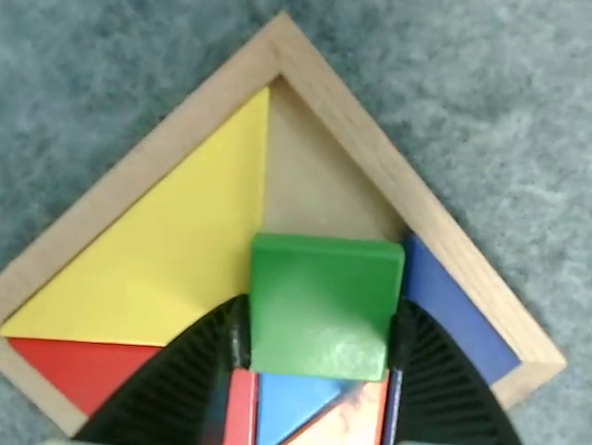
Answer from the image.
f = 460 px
Tell me the distance between the camera and the spot at pixel (122, 48). Answer in a sentence.
Answer: It's roughly 11.6 centimetres from the lens.
Can you estimate how far the square wooden tray at (370, 130) is from the yellow triangle at (165, 257)? Answer in a sentence.
Answer: That's roughly 6.0 centimetres.
Give me the depth of the yellow triangle at (165, 257). Tell me briefly.
Answer: 11.8 centimetres, roughly.
